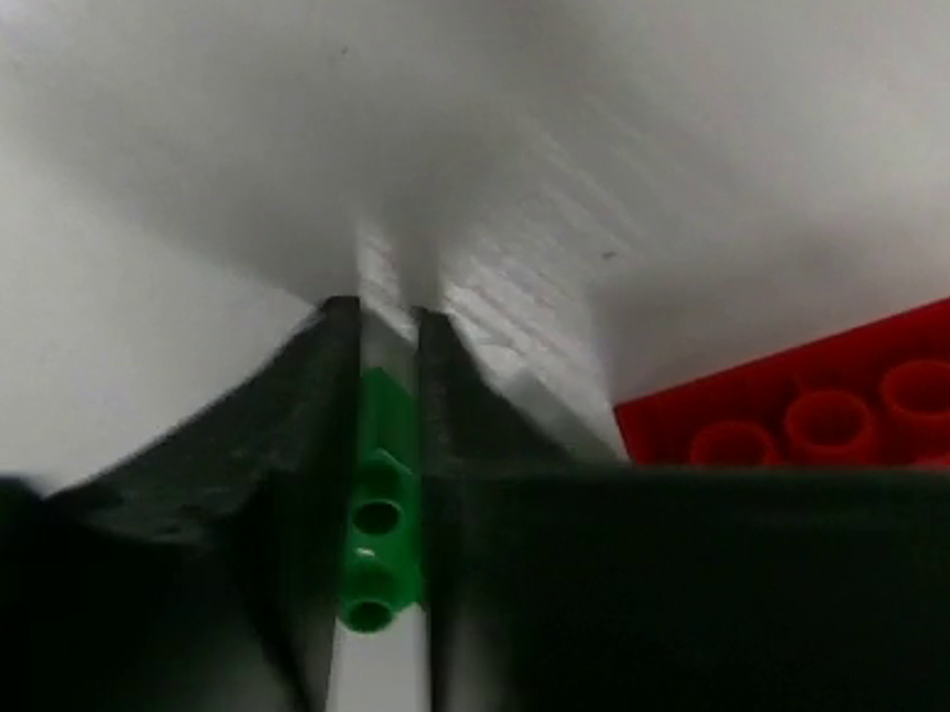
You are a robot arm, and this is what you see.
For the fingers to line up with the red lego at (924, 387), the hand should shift 9 centimetres to the right.
